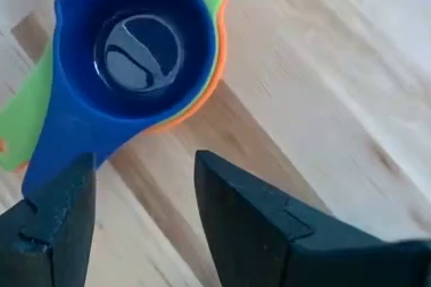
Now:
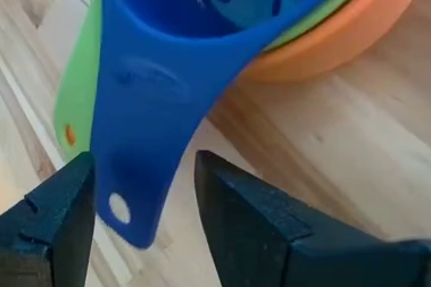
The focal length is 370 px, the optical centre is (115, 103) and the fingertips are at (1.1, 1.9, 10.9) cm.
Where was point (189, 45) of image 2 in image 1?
[107, 120]
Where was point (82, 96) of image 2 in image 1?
[21, 121]
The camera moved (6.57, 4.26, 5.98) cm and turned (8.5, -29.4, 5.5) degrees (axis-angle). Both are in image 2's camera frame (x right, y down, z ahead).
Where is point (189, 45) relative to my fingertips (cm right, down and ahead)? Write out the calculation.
Match in image 1: (107, 120)
Lens distortion: small
With the camera's turn undone = (107, 120) rotated by (-8.5, 29.4, -5.5) degrees = (320, 174)
Parallax in x = 320 - 189 = 131 px
Pixels from centre = 320 - 115 = 205 px
Depth = (focal length * move right - pixels from centre * move ahead) / parallax = (370 * 6.57 - 205 * 5.98) / 131 = (2430.9 - 1225.9) / 131 = 1205 / 131 = 9.2 cm
Right of the camera = (x - centre x) * depth / focal length = (189 - 115) * 9.2 / 370 = 1.8 cm
Down from the camera = (y - centre y) * depth / focal length = (45 - 103) * 9.2 / 370 = -1.4 cm
Offset = (right, down, depth) - fingertips = (1.8, -1.4, 9.2) - (1.1, 1.9, 10.9) = (0.7, -3.3, -1.7) cm
Between the fingers? no
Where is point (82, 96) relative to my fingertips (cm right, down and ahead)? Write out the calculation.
Match in image 1: (21, 121)
Lens distortion: small
With the camera's turn undone = (21, 121) rotated by (-8.5, 29.4, -5.5) degrees = (220, 178)
Parallax in x = 220 - 82 = 138 px
Pixels from centre = 220 - 115 = 105 px
Depth = (focal length * move right - pixels from centre * move ahead) / parallax = (370 * 6.57 - 105 * 5.98) / 138 = (2430.9 - 627.9) / 138 = 1803 / 138 = 13.1 cm
Right of the camera = (x - centre x) * depth / focal length = (82 - 115) * 13.1 / 370 = -1.2 cm
Down from the camera = (y - centre y) * depth / focal length = (96 - 103) * 13.1 / 370 = -0.2 cm
Offset = (right, down, depth) - fingertips = (-1.2, -0.2, 13.1) - (1.1, 1.9, 10.9) = (-2.3, -2.1, 2.2) cm
Between the fingers? no
